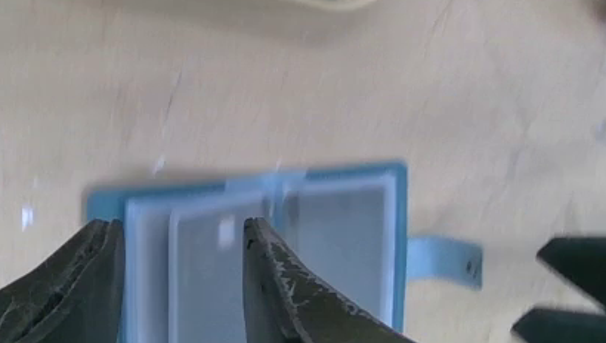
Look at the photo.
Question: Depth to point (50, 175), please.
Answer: about 23.1 cm

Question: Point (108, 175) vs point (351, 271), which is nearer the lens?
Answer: point (108, 175)

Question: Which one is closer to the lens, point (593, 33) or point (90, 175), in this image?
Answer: point (90, 175)

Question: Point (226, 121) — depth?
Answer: about 26.8 cm

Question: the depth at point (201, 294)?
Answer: about 25.7 cm

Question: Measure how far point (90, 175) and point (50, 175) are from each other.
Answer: about 1.5 cm

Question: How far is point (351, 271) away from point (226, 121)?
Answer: about 9.5 cm

